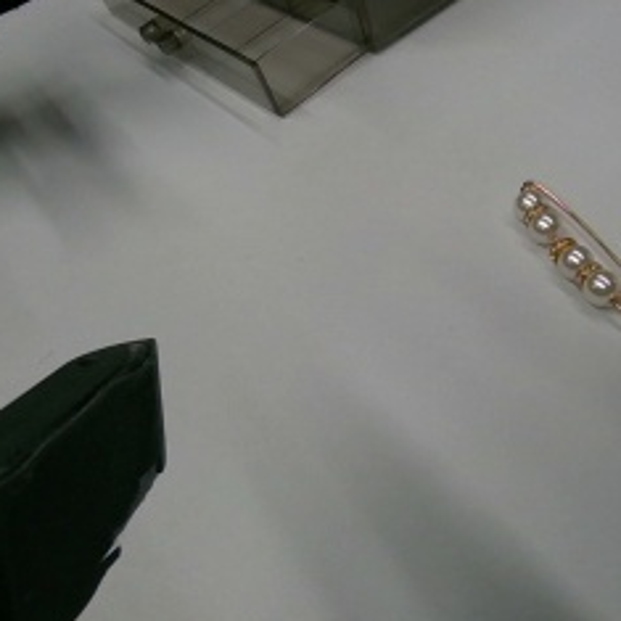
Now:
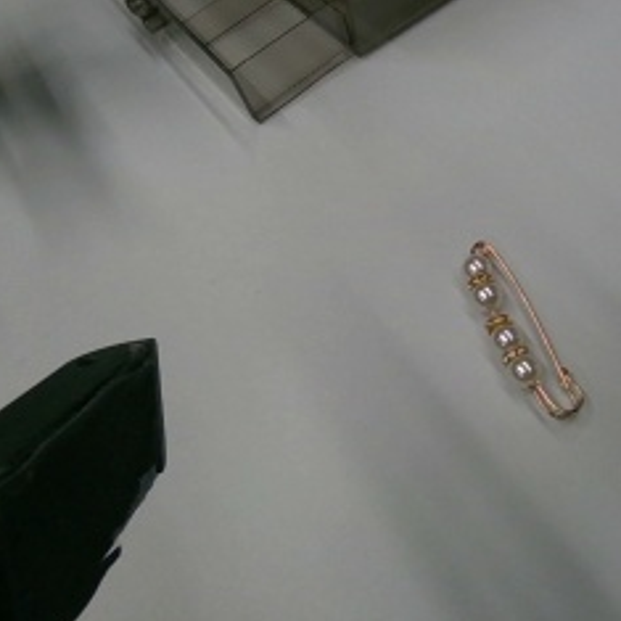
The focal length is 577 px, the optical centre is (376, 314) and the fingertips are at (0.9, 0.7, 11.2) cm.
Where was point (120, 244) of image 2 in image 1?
[146, 237]
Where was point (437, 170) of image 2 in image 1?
[469, 132]
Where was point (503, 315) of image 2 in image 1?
[567, 238]
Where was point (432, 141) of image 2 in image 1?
[459, 109]
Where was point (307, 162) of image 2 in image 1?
[334, 143]
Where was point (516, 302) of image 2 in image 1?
[576, 229]
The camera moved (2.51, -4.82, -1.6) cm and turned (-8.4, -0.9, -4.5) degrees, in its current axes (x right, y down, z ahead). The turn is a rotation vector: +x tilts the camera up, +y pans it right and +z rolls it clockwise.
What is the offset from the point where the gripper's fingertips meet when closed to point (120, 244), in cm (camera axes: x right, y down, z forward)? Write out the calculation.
Match in image 1: (146, 237)
Lens distortion: small
Corrected for the turn = (146, 237) rotated by (8.4, 0.9, 4.5) degrees = (159, 131)
Shift in y = 131 - 244 = -113 px
Pixels from centre = 131 - 314 = -183 px
Depth = (focal length × move down - pixels from centre × move ahead) / shift = (577 × (-4.82) - (-183) × (-1.6)) / (-113) = (-2781.14 - 292.8) / (-113) = -3073.94 / (-113) = 27.2 cm
Right of the camera = (x - centre x) × depth / focal length = (120 - 376) × 27.2 / 577 = -12.1 cm
Down from the camera = (y - centre y) × depth / focal length = (244 - 314) × 27.2 / 577 = -3.3 cm
From the fingertips = (right, down, depth) - fingertips = (-12.1, -3.3, 27.2) - (0.9, 0.7, 11.2) = (-13.0, -4.0, 16.0) cm
Is that point where the fingertips would close? no
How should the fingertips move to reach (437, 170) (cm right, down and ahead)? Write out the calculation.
Match in image 1: (469, 132)
Lens distortion: small
Corrected for the turn = (469, 132) rotated by (8.4, 0.9, 4.5) degrees = (502, 42)
Shift in y = 42 - 170 = -128 px
Pixels from centre = 42 - 314 = -272 px
Depth = (focal length × move down - pixels from centre × move ahead) / shift = (577 × (-4.82) - (-272) × (-1.6)) / (-128) = (-2781.14 - 435.2) / (-128) = -3216.34 / (-128) = 25.1 cm
Right of the camera = (x - centre x) × depth / focal length = (437 - 376) × 25.1 / 577 = 2.7 cm
Down from the camera = (y - centre y) × depth / focal length = (170 - 314) × 25.1 / 577 = -6.3 cm
From the fingertips = (right, down, depth) - fingertips = (2.7, -6.3, 25.1) - (0.9, 0.7, 11.2) = (1.8, -7.0, 13.9) cm
Is that point where the fingertips would close? no
